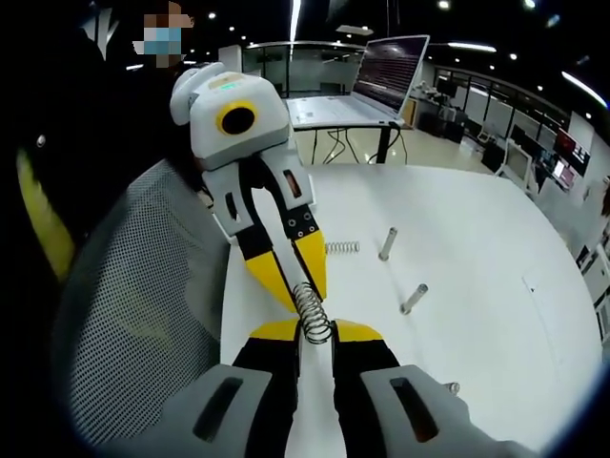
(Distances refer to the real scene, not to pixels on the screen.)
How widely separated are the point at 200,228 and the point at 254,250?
188mm

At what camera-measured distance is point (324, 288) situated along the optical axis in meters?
0.14

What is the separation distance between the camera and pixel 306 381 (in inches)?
6.97

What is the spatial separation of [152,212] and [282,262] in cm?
19.7

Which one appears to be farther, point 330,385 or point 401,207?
point 401,207

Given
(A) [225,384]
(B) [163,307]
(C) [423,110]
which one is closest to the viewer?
(A) [225,384]

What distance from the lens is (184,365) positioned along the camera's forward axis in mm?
158

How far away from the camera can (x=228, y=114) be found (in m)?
0.10

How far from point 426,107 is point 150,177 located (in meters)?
5.41

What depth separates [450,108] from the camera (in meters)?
3.51

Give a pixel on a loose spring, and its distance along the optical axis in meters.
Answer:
(341, 247), 0.315 meters

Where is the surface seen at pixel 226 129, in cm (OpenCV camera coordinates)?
(-5.7, -6.9, 11.2)

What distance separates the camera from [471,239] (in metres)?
0.33

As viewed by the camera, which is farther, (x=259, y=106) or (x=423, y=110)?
(x=423, y=110)

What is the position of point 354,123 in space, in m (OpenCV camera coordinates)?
(0.090, -0.238, 0.387)

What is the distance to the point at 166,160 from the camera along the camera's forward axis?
0.696 feet

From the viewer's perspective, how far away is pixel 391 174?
50.1 centimetres

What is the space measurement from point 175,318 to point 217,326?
0.07m
